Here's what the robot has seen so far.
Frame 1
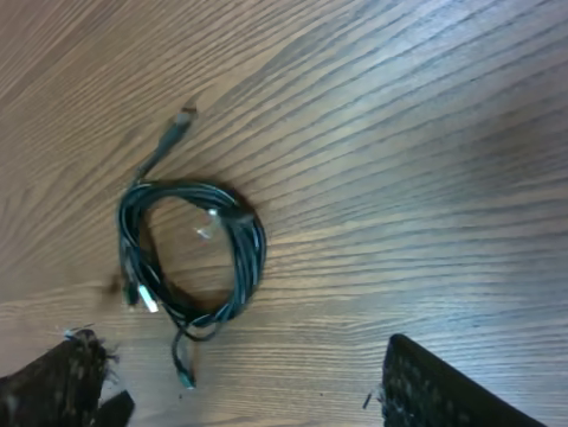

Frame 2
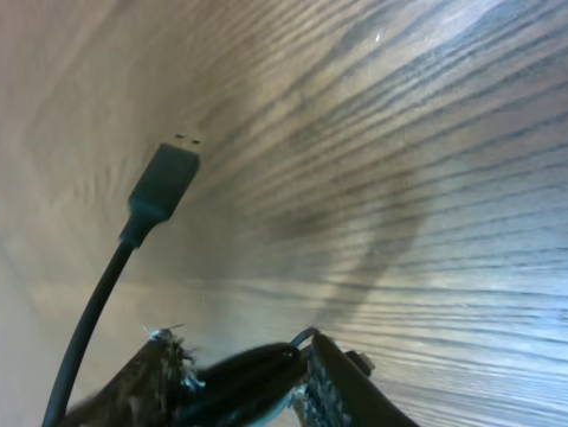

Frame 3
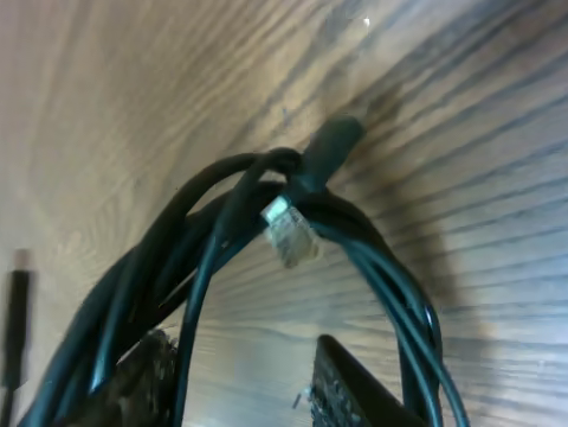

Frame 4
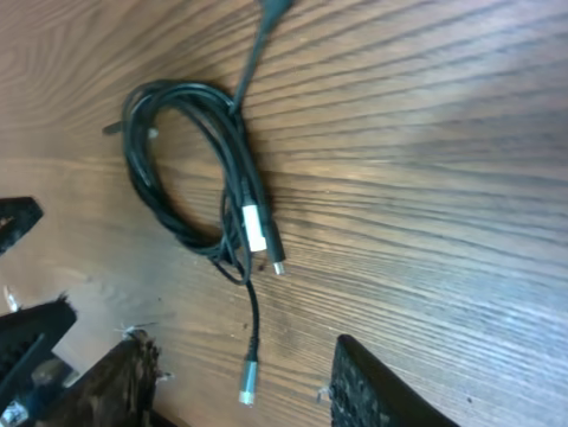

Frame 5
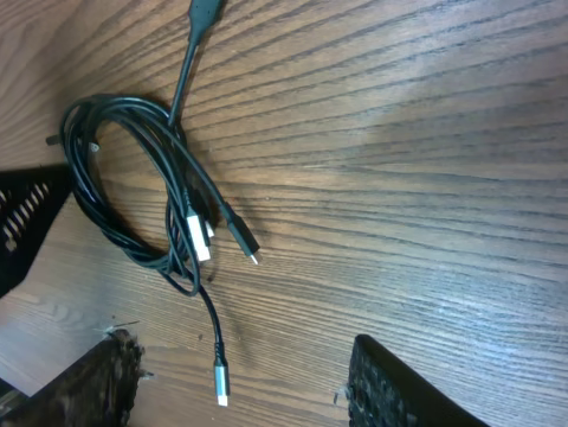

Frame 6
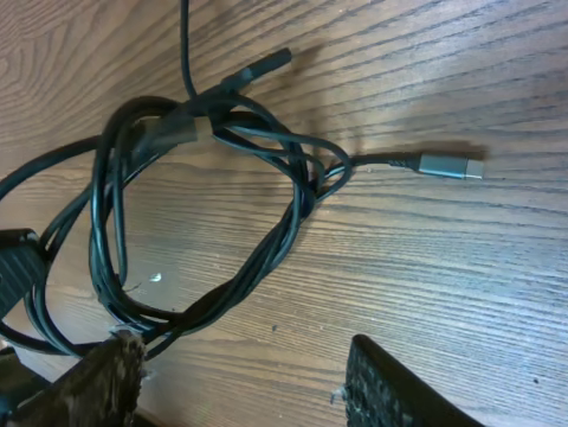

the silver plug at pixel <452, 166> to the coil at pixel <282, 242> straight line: 10.2 cm.
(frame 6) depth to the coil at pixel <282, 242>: 23.7 cm.
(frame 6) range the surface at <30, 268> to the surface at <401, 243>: 18.4 cm.
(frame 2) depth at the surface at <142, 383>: 6.6 cm.
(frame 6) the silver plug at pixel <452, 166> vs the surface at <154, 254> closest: The silver plug at pixel <452, 166>.
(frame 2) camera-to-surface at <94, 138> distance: 33.3 cm.
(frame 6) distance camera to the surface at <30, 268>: 13.6 cm.
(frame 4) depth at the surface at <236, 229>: 26.4 cm.
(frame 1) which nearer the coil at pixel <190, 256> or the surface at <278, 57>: The surface at <278, 57>.
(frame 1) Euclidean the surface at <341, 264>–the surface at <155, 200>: 16.3 cm.
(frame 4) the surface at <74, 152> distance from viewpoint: 38.7 cm.
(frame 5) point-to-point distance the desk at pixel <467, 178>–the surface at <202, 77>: 14.7 cm.
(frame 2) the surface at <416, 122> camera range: 16.8 cm.
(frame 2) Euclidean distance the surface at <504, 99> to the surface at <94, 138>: 31.4 cm.
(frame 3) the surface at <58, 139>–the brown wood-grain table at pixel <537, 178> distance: 32.1 cm.
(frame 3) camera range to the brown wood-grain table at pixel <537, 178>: 11.1 cm.
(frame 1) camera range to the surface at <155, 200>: 31.8 cm.
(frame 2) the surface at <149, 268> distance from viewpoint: 36.9 cm.
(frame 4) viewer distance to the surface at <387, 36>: 17.6 cm.
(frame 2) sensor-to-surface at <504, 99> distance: 14.7 cm.
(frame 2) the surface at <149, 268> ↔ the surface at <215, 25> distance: 24.5 cm.
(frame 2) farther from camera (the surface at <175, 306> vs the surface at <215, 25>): The surface at <175, 306>.
